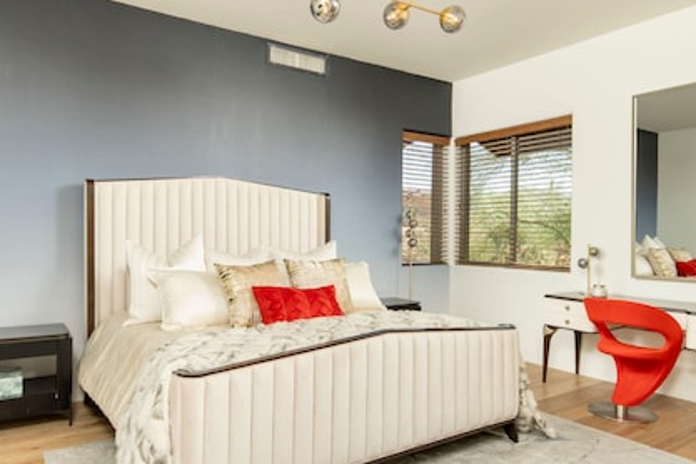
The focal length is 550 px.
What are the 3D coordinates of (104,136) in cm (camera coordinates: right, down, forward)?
(-173, -68, 385)

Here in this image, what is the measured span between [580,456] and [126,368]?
2.44 meters

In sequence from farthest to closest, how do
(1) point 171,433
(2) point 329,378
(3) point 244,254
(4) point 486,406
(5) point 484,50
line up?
(5) point 484,50
(3) point 244,254
(4) point 486,406
(2) point 329,378
(1) point 171,433

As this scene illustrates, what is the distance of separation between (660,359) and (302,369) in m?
2.44

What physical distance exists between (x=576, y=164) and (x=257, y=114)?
2764 mm

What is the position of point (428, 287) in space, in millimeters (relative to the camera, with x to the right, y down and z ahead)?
(825, 581, 5692)

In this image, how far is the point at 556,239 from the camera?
4950mm

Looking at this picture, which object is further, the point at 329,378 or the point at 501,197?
the point at 501,197

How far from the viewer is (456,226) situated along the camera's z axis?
19.2 ft

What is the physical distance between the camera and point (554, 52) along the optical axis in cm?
492

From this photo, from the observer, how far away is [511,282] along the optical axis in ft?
17.4

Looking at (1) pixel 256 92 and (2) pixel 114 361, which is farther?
(1) pixel 256 92

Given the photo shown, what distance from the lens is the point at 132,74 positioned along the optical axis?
3.96 metres

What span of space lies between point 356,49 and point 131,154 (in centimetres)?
216

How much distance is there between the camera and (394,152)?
18.0 ft

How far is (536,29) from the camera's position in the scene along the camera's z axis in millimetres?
4390

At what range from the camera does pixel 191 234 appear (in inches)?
160

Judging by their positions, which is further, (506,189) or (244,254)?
(506,189)

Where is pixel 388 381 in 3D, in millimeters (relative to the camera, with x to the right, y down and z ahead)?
(187, 705, 2582)

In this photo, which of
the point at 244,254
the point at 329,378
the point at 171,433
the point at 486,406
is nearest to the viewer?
the point at 171,433

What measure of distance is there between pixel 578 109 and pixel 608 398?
2.38 metres

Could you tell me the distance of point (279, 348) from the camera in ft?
7.55

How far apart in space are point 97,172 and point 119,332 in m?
1.26
